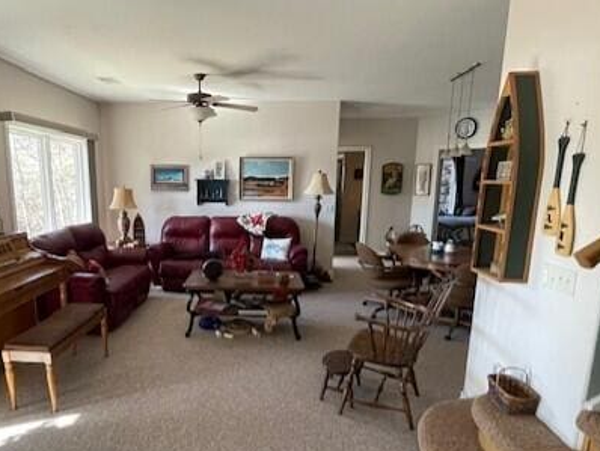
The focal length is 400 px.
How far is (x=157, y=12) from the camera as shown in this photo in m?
2.63

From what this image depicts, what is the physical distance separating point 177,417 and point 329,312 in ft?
8.10

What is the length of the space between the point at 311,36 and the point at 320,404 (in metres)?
2.72

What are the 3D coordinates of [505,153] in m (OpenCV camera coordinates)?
(1.14, -0.40, 2.57)

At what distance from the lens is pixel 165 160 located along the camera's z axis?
5.79 metres

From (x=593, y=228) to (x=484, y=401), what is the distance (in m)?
0.97

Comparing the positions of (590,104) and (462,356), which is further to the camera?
(462,356)

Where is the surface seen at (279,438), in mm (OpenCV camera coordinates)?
(-133, 1249, 2240)

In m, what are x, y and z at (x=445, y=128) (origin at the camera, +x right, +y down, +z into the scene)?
(2.29, -1.55, 7.20)

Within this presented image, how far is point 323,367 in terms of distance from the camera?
318 centimetres

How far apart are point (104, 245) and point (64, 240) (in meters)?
0.77

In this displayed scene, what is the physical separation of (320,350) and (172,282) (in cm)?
237

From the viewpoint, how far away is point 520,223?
218cm

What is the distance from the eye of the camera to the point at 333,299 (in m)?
5.11

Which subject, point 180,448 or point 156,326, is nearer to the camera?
point 180,448

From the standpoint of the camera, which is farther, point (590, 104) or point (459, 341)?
point (459, 341)

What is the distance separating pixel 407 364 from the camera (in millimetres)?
2525

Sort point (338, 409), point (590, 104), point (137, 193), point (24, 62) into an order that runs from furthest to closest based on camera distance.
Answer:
point (137, 193) > point (24, 62) > point (338, 409) > point (590, 104)

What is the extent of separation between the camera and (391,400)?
2784 millimetres

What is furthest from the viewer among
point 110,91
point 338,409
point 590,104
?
point 110,91

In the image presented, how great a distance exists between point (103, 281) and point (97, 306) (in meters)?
0.55

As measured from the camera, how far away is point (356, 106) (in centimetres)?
637

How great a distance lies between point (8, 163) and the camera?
11.6ft
